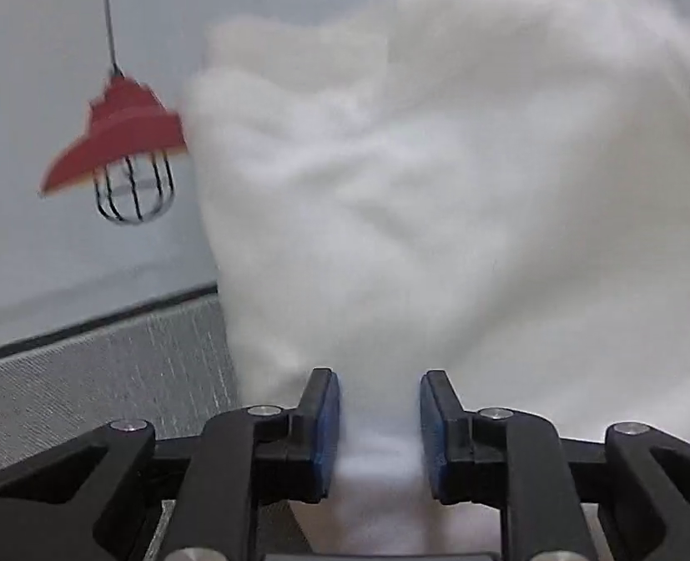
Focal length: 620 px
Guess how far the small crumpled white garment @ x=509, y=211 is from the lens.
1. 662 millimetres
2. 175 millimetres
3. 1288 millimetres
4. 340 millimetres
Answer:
2
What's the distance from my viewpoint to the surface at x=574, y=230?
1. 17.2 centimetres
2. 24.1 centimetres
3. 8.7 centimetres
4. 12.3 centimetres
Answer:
1
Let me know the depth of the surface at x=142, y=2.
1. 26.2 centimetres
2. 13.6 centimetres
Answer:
1
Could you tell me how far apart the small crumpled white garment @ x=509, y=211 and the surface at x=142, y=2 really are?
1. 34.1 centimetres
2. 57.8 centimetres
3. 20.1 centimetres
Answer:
3
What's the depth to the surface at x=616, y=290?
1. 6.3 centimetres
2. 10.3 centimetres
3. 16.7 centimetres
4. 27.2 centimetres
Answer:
3
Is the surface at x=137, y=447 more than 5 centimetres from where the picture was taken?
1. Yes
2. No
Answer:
1
